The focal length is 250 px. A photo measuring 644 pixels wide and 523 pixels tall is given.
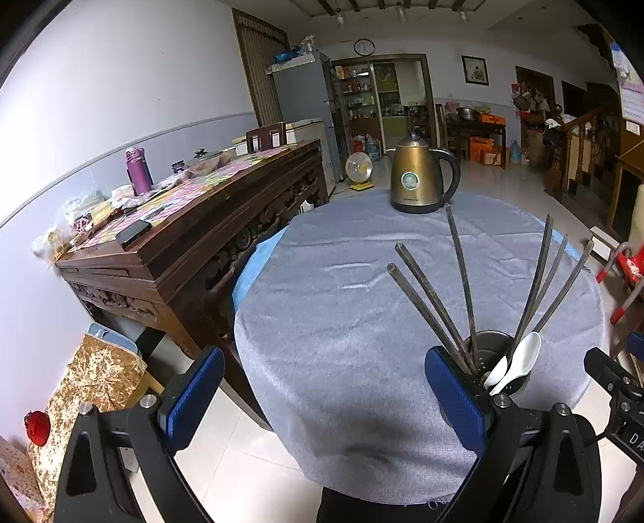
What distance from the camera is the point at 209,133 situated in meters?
1.691

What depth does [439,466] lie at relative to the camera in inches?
7.11

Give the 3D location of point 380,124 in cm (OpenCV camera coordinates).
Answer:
(109.5, -259.6, 413.5)

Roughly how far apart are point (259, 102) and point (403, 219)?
8.325 ft

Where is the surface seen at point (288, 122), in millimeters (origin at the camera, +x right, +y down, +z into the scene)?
(-419, -1759, 2800)

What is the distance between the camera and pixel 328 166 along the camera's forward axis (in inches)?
107.83

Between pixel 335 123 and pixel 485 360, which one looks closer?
pixel 485 360

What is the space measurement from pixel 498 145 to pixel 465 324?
14.811ft

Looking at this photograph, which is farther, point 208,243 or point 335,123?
point 335,123

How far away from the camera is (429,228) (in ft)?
1.935

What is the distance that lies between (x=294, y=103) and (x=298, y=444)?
3.236 metres

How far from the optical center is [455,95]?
332.3 cm

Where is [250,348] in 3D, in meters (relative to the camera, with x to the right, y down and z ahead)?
(-0.115, 0.140, 0.377)

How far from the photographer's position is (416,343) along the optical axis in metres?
0.326

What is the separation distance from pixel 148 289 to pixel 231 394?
14.45 inches

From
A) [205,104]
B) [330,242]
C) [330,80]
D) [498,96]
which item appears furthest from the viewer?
[498,96]

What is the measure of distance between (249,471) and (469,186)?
10.361 feet

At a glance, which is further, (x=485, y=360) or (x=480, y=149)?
(x=480, y=149)

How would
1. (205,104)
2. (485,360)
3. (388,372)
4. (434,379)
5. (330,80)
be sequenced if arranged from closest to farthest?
(434,379)
(485,360)
(388,372)
(205,104)
(330,80)

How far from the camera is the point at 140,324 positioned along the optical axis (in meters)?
1.153

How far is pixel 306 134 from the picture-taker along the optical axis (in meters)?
1.964

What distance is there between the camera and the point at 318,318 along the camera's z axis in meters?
0.408

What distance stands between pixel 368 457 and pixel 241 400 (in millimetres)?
472
